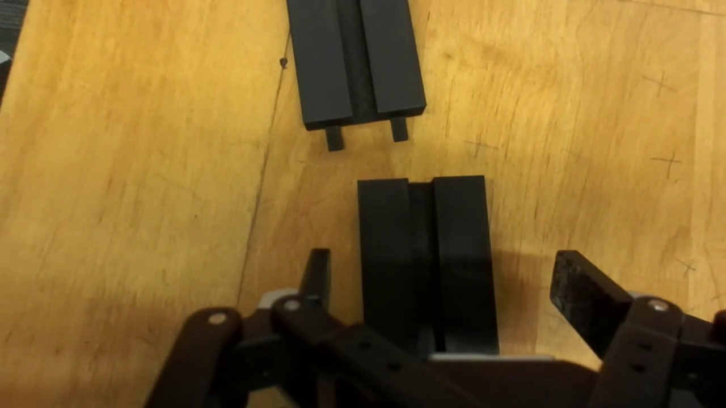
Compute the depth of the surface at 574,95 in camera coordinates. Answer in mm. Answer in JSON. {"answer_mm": 230}
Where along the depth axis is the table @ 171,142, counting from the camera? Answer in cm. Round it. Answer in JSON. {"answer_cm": 22}
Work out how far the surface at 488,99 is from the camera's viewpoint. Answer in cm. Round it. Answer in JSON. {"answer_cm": 23}
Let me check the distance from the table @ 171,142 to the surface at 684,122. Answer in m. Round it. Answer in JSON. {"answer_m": 0.28}
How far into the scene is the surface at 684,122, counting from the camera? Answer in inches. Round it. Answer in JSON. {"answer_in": 9}
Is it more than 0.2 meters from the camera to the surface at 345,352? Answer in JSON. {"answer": false}
